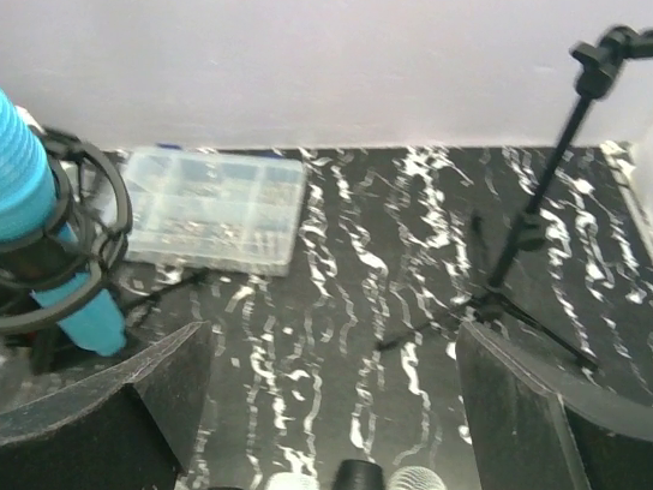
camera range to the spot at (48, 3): 52.1 centimetres
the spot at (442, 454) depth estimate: 44.9 centimetres
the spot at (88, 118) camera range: 63.4 centimetres
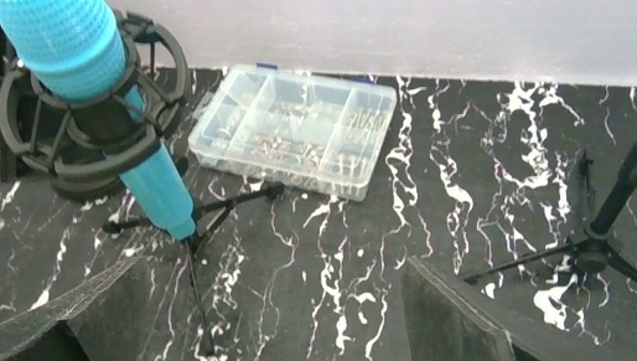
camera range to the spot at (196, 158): 62.1 centimetres
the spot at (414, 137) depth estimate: 61.6 centimetres
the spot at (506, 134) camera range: 60.9 centimetres
